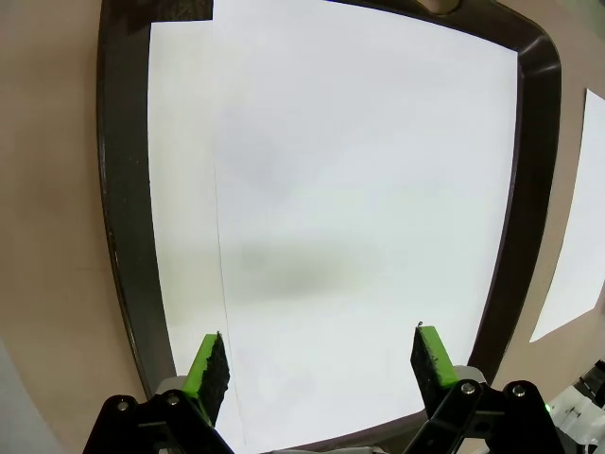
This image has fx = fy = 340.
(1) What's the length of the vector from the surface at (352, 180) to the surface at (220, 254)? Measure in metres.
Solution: The real-world distance between the surface at (352, 180) and the surface at (220, 254) is approximately 0.081 m.
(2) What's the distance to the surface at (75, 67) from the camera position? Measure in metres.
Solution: The z-distance from the camera to the surface at (75, 67) is 0.124 m.
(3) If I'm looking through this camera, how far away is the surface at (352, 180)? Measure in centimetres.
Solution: In camera coordinates, the surface at (352, 180) has a depth of 18.3 cm.
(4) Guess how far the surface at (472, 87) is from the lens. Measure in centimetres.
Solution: The depth of the surface at (472, 87) is 18.8 cm.
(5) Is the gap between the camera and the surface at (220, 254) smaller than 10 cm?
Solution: No
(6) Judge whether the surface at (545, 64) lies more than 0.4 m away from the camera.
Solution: No
